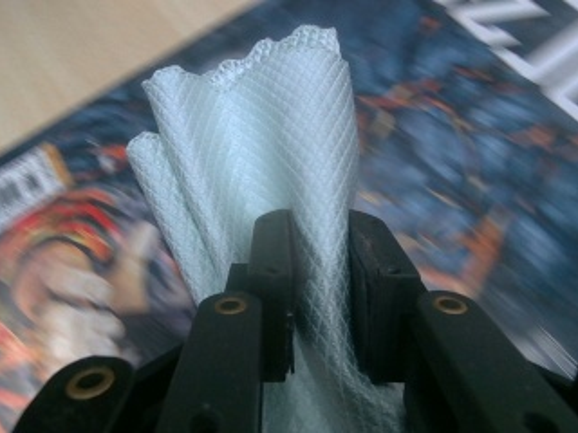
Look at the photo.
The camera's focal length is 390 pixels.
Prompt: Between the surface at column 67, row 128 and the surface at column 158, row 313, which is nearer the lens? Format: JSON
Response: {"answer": "surface at column 158, row 313"}

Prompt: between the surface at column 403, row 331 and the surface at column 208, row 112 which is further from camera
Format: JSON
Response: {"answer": "surface at column 208, row 112"}

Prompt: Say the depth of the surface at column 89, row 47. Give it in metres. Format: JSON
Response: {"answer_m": 0.158}

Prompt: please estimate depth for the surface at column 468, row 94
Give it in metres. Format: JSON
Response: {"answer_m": 0.132}

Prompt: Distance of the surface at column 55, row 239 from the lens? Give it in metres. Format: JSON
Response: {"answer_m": 0.121}

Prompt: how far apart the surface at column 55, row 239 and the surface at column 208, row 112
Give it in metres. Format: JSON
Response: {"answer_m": 0.065}

